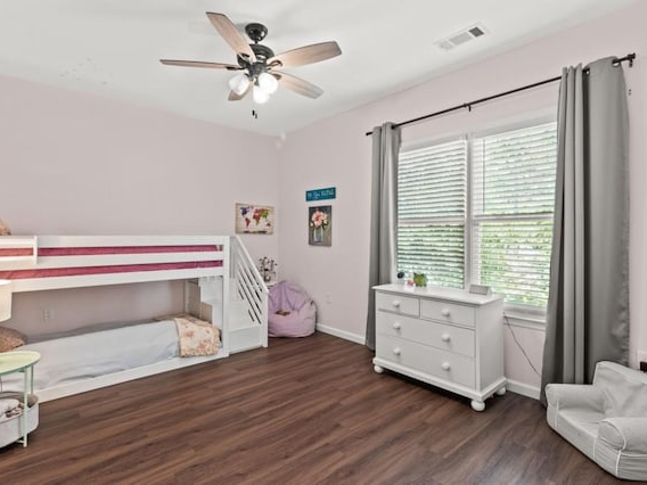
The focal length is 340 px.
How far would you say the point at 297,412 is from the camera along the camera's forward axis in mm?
2554

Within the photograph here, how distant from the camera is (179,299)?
4343 millimetres

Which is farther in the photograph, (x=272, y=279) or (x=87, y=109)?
(x=272, y=279)

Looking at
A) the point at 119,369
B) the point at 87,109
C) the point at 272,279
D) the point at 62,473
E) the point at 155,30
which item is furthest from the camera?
the point at 272,279

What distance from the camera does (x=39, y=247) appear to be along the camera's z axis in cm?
265

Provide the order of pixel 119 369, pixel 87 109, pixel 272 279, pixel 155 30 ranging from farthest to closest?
pixel 272 279 → pixel 87 109 → pixel 119 369 → pixel 155 30

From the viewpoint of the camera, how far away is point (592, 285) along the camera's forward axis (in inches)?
98.2

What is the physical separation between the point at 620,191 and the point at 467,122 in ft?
4.34

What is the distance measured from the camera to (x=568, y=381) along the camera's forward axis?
251 centimetres

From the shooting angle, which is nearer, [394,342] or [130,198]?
[394,342]

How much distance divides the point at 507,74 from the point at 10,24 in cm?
391

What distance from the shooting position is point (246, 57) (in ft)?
8.12

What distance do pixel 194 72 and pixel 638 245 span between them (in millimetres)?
3826

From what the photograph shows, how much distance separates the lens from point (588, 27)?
257 cm

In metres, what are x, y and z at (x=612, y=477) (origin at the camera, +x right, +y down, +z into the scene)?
(1.56, 1.28, 1.91)

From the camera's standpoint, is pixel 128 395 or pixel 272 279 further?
pixel 272 279

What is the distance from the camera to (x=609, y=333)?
7.95 ft

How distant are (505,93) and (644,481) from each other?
2.75 meters

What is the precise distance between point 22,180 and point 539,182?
4.81 metres

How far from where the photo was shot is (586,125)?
8.27 feet

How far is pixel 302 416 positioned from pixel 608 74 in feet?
10.6

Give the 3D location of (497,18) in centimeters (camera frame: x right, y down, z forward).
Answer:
(124, -161, 250)

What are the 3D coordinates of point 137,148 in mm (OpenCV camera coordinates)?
(-2252, -1134, 4073)
